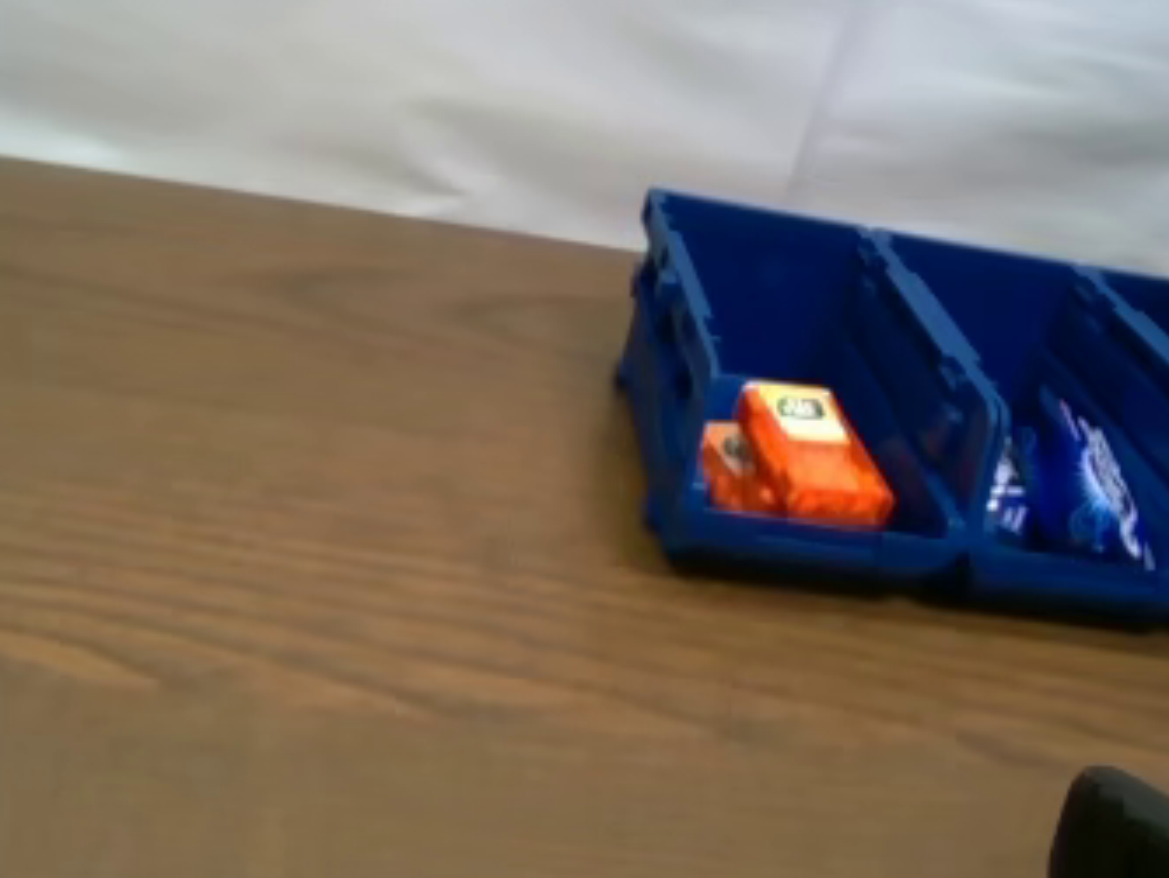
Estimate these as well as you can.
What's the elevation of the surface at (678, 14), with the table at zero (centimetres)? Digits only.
12.9
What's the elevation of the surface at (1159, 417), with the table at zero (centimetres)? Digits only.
6.3
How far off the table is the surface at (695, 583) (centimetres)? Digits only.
0.0
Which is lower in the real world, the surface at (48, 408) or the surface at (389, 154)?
surface at (48, 408)
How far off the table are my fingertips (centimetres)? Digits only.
16.4
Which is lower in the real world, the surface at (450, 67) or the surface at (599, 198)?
surface at (599, 198)
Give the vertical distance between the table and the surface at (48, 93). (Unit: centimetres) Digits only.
3.7
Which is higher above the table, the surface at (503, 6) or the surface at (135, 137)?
surface at (503, 6)
